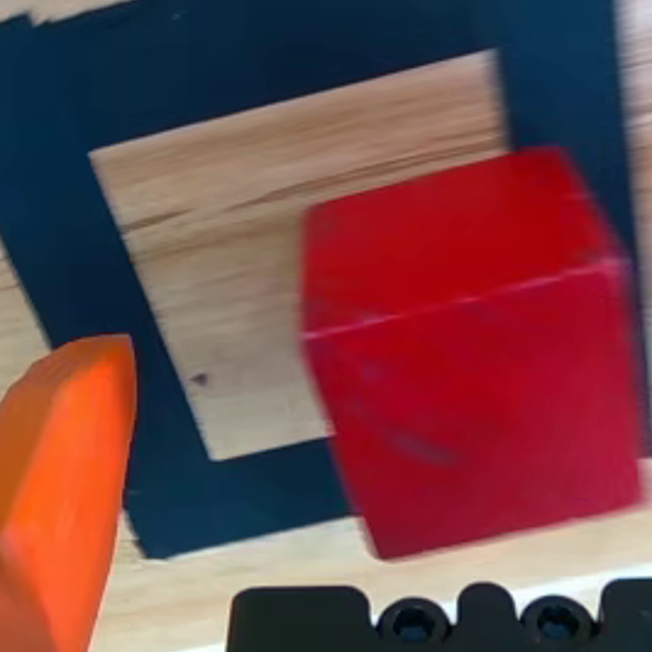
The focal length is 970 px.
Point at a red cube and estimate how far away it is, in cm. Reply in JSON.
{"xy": [470, 345], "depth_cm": 11.9}
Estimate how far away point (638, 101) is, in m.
0.146
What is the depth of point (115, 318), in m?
0.163
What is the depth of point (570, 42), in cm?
14.1
